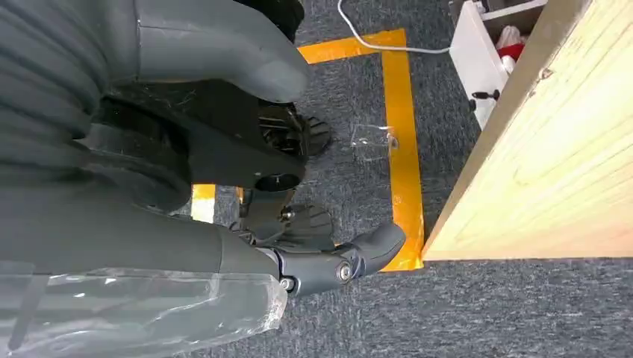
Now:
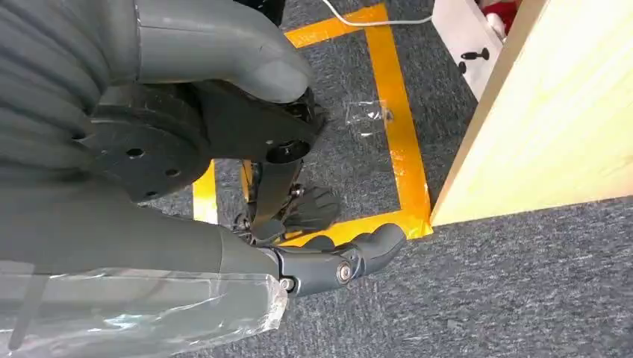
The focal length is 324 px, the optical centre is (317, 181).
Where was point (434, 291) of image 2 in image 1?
[416, 326]
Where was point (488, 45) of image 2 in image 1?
[500, 87]
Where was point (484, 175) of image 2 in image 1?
[471, 230]
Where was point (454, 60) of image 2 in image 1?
[467, 95]
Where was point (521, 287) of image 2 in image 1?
[505, 336]
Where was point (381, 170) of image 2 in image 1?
[380, 197]
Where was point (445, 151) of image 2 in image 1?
[445, 187]
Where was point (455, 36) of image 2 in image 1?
[472, 74]
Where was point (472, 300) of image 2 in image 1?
[454, 342]
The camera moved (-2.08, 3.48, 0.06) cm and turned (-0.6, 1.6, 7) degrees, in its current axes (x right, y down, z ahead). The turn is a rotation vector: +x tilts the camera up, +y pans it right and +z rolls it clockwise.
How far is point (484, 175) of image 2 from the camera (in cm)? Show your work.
Match in image 1: (471, 230)
Lens distortion: small
Without the rotation = (471, 230) rotated by (0.6, -1.6, -7) degrees = (464, 208)
Shift in y = 208 - 175 = 33 px
Pixels from centre = 208 - 181 = 27 px
Depth = (focal length * move down - pixels from centre * move ahead) / shift = (324 * 3.48 - 27 * 0.06) / 33 = (1127.52 - 1.62) / 33 = 1125.9 / 33 = 34.1 cm
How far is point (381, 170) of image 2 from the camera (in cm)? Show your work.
Match in image 1: (380, 197)
Lens distortion: small
Without the rotation = (380, 197) rotated by (0.6, -1.6, -7) degrees = (372, 186)
Shift in y = 186 - 170 = 16 px
Pixels from centre = 186 - 181 = 5 px
Depth = (focal length * move down - pixels from centre * move ahead) / shift = (324 * 3.48 - 5 * 0.06) / 16 = (1127.52 - 0.3) / 16 = 1127.22 / 16 = 70.5 cm
